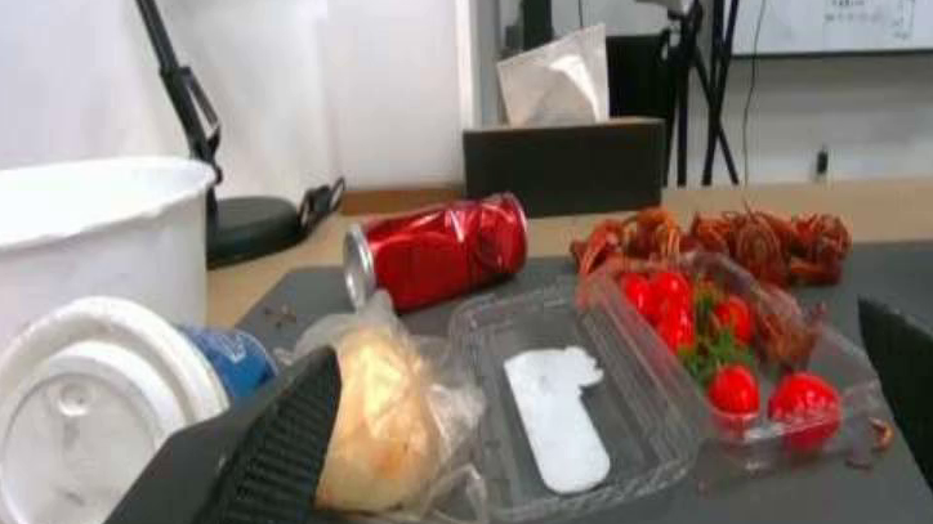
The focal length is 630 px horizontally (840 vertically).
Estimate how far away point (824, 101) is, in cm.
275.3
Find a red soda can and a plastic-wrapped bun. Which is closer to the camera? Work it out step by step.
Red soda can: at (429, 255), depth ≈ 48.7 cm
Plastic-wrapped bun: at (383, 458), depth ≈ 27.5 cm
Comparison: 27.5 < 48.7
Closer to the camera: plastic-wrapped bun
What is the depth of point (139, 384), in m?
0.24
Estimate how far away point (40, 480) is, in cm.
23.7
